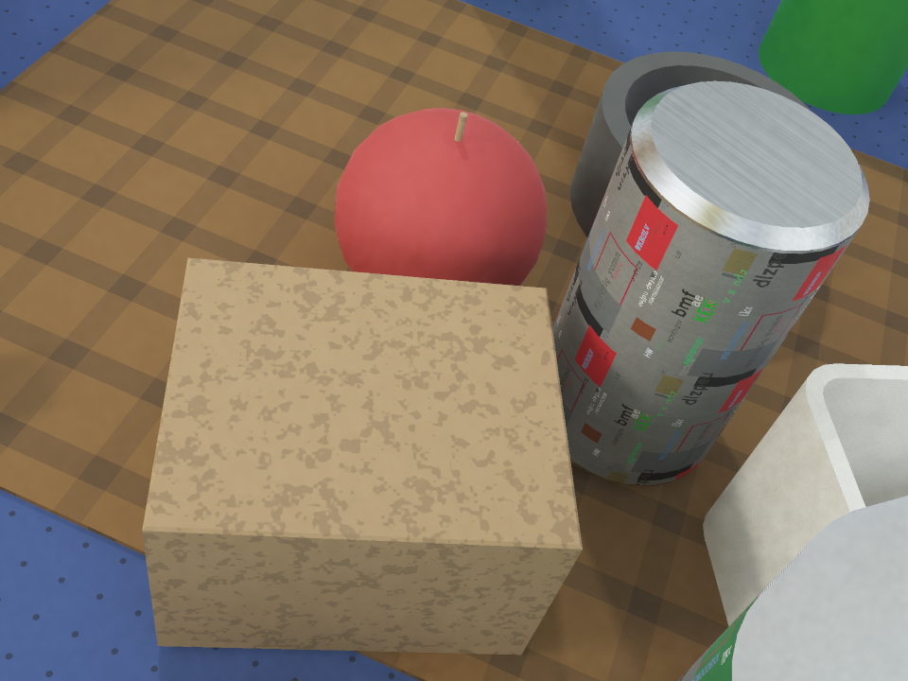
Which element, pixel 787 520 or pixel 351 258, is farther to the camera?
pixel 351 258

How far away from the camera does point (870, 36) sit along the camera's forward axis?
1.551 feet

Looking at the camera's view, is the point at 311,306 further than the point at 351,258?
No

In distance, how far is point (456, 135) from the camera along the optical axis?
0.328 meters

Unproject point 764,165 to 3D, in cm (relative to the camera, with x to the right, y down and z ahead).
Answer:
(8.1, -4.6, 26.2)

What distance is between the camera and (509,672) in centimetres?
29.1

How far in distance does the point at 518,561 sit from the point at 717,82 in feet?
0.472

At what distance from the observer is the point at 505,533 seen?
24.2 centimetres

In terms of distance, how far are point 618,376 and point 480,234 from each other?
65 millimetres

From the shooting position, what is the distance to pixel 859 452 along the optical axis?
0.314 meters

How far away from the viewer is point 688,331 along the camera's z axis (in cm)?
27.4

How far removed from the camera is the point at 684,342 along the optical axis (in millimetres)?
278

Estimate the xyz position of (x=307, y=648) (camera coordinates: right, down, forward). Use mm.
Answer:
(-41, 87, 284)

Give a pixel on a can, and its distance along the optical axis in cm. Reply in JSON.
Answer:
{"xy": [697, 272], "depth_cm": 25.9}

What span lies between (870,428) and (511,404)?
11.7 centimetres

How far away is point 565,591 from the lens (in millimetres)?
311

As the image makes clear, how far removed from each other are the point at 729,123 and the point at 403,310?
10.2 cm
